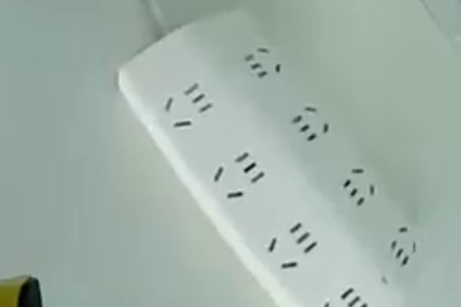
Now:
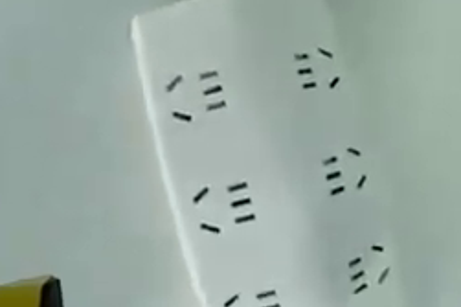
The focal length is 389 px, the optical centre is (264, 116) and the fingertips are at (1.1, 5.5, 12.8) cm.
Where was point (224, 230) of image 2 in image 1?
[246, 191]
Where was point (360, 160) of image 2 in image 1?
[319, 113]
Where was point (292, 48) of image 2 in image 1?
[241, 53]
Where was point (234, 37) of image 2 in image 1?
[197, 59]
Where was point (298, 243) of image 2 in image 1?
[300, 182]
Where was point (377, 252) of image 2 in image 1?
[359, 174]
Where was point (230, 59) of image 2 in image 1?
[202, 74]
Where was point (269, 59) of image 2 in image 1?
[228, 65]
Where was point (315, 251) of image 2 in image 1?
[315, 184]
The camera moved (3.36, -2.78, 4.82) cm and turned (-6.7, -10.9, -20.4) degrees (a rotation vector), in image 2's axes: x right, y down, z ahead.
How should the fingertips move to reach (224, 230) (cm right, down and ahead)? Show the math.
In image 1: (246, 191)
Lens distortion: small
Corrected for the turn = (246, 191) rotated by (6.7, 10.9, 20.4) degrees = (302, 148)
Parallax in y = 148 − 230 = -82 px
Pixels from centre = 148 − 116 = 32 px
Depth = (focal length × move down − pixels from centre × move ahead) / parallax = (389 × (-2.78) − 32 × 4.82) / (-82) = (-1081.42 − 154.24) / (-82) = -1235.66 / (-82) = 15.1 cm
Right of the camera = (x − centre x) × depth / focal length = (224 − 264) × 15.1 / 389 = -1.6 cm
Down from the camera = (y − centre y) × depth / focal length = (230 − 116) × 15.1 / 389 = 4.4 cm
From the fingertips = (right, down, depth) − fingertips = (-1.6, 4.4, 15.1) − (1.1, 5.5, 12.8) = (-2.7, -1.1, 2.3) cm
Between the fingers? no
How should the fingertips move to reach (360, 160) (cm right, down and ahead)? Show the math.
In image 1: (319, 113)
Lens distortion: small
Corrected for the turn = (319, 113) rotated by (6.7, 10.9, 20.4) degrees = (402, 101)
Parallax in y = 101 − 160 = -59 px
Pixels from centre = 101 − 116 = -15 px
Depth = (focal length × move down − pixels from centre × move ahead) / parallax = (389 × (-2.78) − (-15) × 4.82) / (-59) = (-1081.42 − (-72.3)) / (-59) = -1009.12 / (-59) = 17.1 cm
Right of the camera = (x − centre x) × depth / focal length = (360 − 264) × 17.1 / 389 = 4.2 cm
Down from the camera = (y − centre y) × depth / focal length = (160 − 116) × 17.1 / 389 = 1.9 cm
From the fingertips = (right, down, depth) − fingertips = (4.2, 1.9, 17.1) − (1.1, 5.5, 12.8) = (3.1, -3.6, 4.3) cm
Between the fingers? no
